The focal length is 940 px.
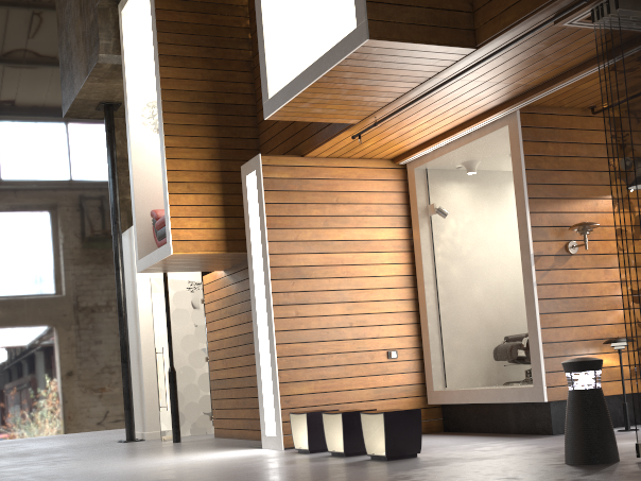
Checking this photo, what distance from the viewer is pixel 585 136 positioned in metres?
9.14

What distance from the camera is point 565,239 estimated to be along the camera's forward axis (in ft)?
29.0

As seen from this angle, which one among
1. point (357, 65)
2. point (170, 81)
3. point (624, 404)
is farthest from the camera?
point (170, 81)

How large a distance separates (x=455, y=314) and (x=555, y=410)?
1998mm

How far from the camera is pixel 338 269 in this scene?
10079 mm

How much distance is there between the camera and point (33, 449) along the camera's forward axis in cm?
1362

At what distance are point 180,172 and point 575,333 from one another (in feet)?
15.6

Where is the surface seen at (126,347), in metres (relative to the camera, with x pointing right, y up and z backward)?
(-2.88, -1.59, -13.86)

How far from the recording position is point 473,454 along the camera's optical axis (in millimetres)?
7313

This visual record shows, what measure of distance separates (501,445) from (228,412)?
17.1ft

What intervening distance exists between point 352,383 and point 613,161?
4508 mm

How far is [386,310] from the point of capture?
1024 centimetres

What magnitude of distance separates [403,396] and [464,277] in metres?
1.51

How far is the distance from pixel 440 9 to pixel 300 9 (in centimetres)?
199

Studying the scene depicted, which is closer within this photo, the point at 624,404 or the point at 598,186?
the point at 624,404

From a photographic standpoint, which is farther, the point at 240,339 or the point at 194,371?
the point at 194,371

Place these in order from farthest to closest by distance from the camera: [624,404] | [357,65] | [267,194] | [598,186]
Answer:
[267,194]
[598,186]
[624,404]
[357,65]

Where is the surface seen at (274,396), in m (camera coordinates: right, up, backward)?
(-0.48, -1.61, -9.63)

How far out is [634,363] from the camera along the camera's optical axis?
6.08 metres

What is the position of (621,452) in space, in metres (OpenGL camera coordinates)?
(2.13, -1.50, -6.59)

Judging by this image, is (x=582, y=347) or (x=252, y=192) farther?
(x=252, y=192)

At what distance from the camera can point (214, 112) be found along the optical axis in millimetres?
11068

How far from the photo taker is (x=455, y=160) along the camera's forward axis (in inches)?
405
